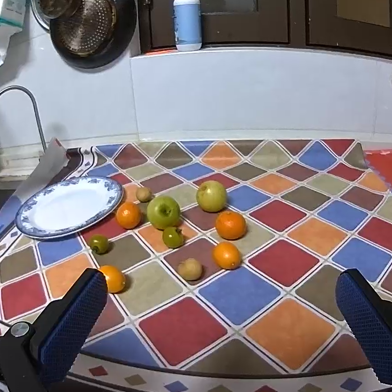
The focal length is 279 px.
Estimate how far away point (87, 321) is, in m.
0.085
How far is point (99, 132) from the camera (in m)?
0.649
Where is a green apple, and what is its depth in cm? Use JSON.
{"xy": [163, 212], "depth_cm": 38.8}
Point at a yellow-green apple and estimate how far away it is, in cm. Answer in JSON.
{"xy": [212, 195], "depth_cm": 42.4}
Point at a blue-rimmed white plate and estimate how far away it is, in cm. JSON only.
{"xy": [69, 207], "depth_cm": 46.2}
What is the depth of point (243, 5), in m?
0.569
